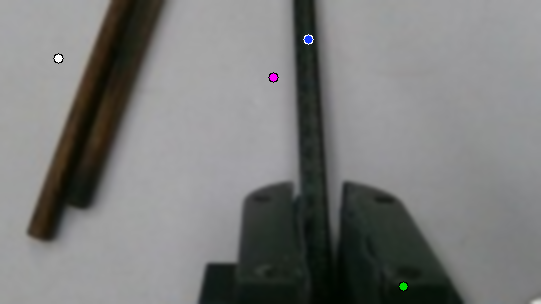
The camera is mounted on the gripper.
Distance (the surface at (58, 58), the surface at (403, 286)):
10.0 cm.
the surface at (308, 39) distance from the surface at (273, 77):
1.2 cm.
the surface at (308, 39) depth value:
13.3 cm.
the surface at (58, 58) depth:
13.6 cm.
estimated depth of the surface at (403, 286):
6.9 cm.
